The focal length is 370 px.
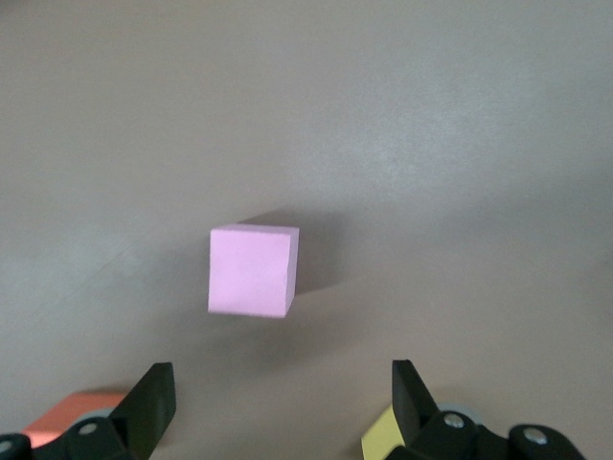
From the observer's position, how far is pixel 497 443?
10.1 centimetres

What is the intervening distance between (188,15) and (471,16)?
0.24 meters

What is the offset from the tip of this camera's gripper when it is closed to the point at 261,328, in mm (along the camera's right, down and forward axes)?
(-32, 28, 171)

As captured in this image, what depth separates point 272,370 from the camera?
338 mm

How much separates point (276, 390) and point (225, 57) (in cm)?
29.9

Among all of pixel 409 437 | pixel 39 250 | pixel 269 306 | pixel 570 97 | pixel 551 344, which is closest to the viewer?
pixel 409 437

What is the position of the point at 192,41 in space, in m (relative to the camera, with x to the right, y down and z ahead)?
(-0.100, -0.163, 0.316)

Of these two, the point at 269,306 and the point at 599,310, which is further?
the point at 599,310

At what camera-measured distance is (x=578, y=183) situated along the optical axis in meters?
0.30

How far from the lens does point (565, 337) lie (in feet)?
1.03

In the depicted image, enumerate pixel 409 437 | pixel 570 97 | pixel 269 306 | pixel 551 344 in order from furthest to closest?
1. pixel 551 344
2. pixel 570 97
3. pixel 269 306
4. pixel 409 437

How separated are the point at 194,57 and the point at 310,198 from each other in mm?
157

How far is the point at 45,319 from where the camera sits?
350 mm

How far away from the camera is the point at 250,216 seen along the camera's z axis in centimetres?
32.6

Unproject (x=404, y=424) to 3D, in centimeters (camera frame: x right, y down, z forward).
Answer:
(3.4, 6.8, 13.0)

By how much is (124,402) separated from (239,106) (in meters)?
0.26

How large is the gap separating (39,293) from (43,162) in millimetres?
124

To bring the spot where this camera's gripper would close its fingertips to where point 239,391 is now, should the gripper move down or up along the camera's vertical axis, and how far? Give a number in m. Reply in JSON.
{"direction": "down", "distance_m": 0.088}

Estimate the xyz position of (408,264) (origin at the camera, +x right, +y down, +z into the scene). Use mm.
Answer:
(86, 29, 320)

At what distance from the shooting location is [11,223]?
0.34 m

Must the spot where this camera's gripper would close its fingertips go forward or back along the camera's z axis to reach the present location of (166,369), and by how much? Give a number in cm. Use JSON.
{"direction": "back", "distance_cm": 2.0}

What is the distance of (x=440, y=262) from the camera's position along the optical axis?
12.50 inches

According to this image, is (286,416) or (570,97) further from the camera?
(286,416)

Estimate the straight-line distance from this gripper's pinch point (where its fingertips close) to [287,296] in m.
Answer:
0.12

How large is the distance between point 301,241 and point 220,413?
7.07 inches

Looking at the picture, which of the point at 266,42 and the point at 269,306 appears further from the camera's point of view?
the point at 266,42

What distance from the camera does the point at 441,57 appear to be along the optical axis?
0.989 ft
